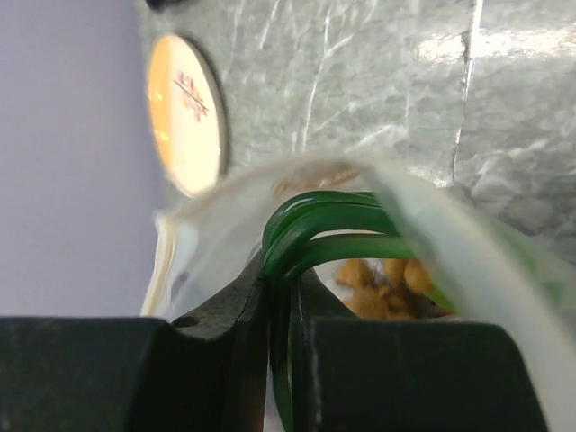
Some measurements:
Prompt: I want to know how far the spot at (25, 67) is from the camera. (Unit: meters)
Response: 0.479 m or so.

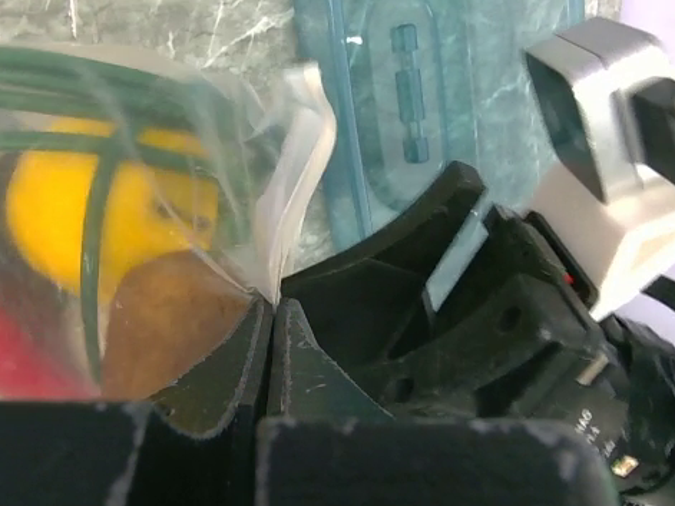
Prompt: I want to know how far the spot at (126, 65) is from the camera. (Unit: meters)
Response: 0.298 m or so.

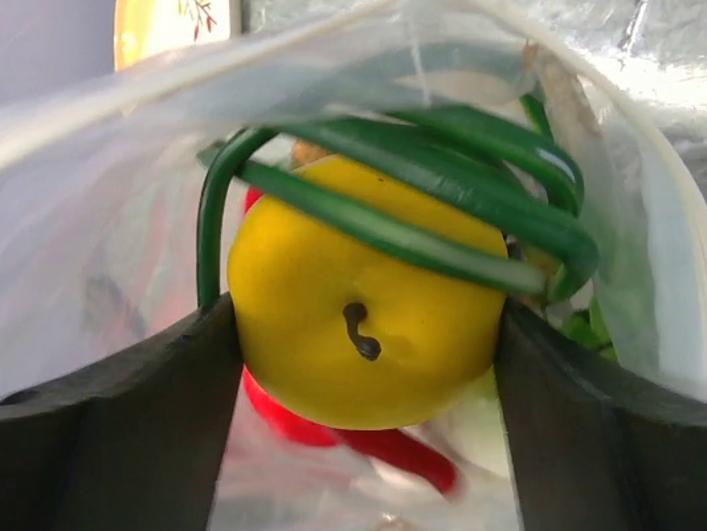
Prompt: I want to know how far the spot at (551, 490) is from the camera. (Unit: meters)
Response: 0.095 m or so.

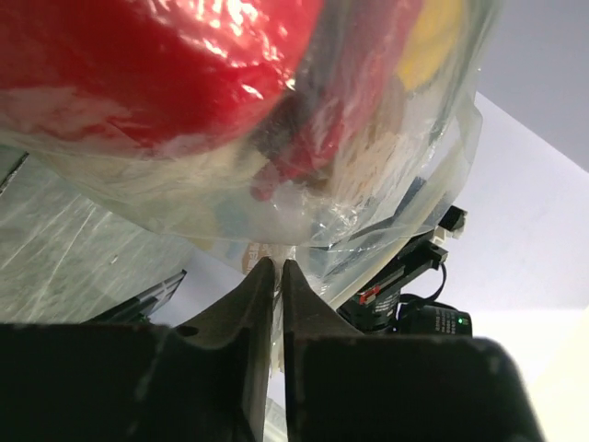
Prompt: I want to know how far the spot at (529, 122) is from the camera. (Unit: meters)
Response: 0.805 m or so.

